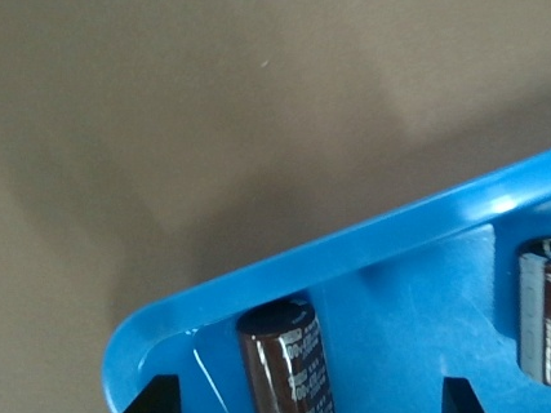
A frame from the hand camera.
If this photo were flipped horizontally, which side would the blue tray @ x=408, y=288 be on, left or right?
left
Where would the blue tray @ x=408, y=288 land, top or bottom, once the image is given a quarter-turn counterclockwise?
top
